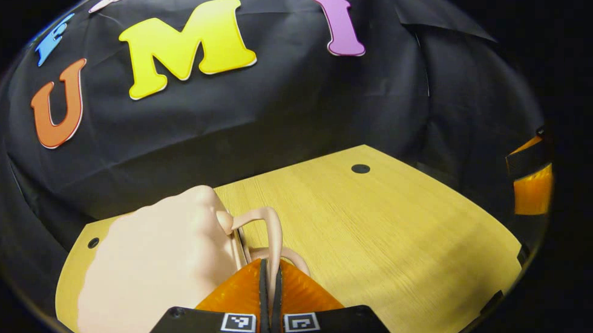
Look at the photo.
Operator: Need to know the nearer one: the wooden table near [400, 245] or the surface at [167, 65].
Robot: the wooden table near [400, 245]
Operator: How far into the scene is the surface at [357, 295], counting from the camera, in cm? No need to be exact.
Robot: 21 cm
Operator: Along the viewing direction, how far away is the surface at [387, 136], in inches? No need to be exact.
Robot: 26 in
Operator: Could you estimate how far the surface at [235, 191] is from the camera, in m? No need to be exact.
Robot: 0.49 m
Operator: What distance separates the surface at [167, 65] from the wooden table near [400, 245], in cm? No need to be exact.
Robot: 67 cm
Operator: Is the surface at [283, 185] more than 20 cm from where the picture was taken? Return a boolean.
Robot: true
